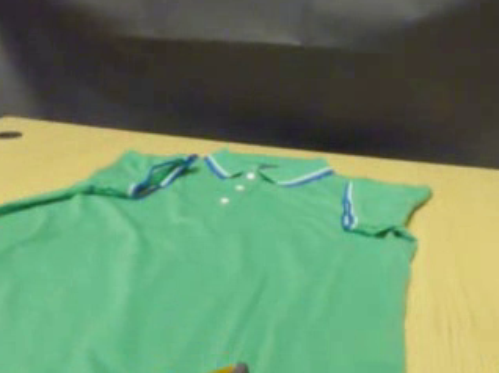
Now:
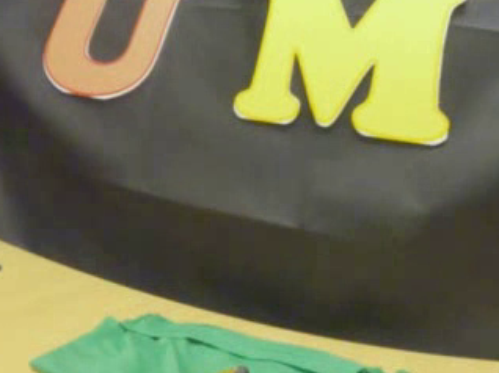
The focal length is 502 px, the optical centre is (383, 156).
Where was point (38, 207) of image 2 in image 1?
[51, 74]
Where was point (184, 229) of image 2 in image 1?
[196, 67]
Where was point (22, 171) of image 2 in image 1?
[33, 45]
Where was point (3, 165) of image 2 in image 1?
[15, 44]
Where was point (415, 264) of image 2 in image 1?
[418, 73]
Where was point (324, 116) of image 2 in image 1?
out of view
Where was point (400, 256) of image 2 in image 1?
[404, 66]
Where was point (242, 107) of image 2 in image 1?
out of view
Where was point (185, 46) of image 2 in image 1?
out of view
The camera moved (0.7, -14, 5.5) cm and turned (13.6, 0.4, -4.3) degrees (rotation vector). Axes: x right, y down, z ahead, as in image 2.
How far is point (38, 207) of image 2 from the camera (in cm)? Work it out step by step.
In image 1: (51, 74)
Lens distortion: too large to triangulate
Estimated depth ≈ 81.7 cm
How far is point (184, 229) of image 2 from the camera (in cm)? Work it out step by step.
In image 1: (196, 67)
Lens distortion: too large to triangulate
Estimated depth ≈ 77.2 cm
